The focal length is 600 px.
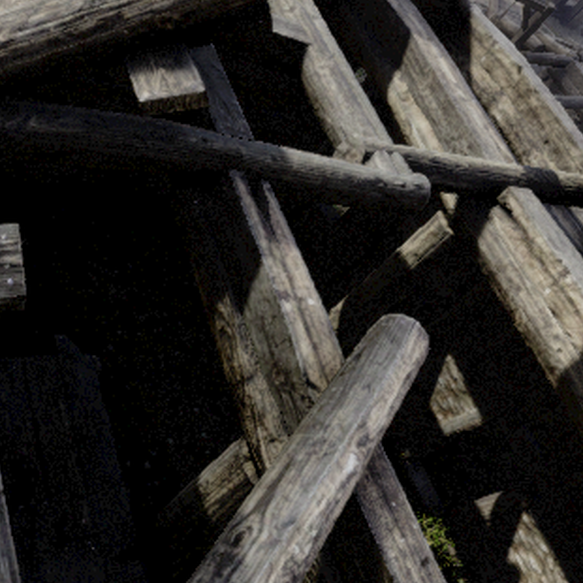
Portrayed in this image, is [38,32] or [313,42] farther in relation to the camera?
[313,42]

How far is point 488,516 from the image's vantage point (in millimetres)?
10715

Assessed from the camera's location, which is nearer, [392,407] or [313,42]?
[392,407]

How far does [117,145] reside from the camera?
4486 millimetres

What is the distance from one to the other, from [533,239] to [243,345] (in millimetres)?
4227

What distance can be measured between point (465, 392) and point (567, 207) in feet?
13.0

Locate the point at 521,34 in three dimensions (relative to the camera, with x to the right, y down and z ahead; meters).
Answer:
(6.98, -7.96, 21.81)

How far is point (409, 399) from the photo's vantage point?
12200 millimetres

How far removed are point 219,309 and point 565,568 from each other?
792 cm

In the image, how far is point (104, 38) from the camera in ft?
12.6

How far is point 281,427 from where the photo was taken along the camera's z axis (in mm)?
4271

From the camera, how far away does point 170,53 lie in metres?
4.10

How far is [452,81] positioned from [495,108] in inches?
90.6

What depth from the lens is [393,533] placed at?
12.2ft

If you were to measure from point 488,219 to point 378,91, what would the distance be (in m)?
2.77

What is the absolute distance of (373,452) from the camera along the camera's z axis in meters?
3.63

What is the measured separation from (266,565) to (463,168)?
575cm

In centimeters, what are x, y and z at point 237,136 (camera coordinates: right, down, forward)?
(-50, -129, 527)

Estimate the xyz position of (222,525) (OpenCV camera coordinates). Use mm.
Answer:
(-585, 1979, 4862)

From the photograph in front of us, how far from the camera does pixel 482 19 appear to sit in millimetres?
11318
